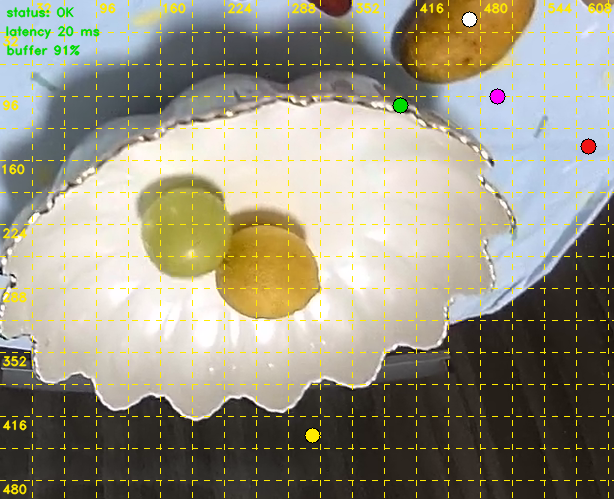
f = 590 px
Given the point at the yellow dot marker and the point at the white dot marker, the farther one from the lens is the point at the yellow dot marker.
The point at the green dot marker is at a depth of 23 cm.
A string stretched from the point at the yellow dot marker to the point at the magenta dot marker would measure 49 cm.
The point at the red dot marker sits 38 cm from the camera.
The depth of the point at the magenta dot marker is 33 cm.
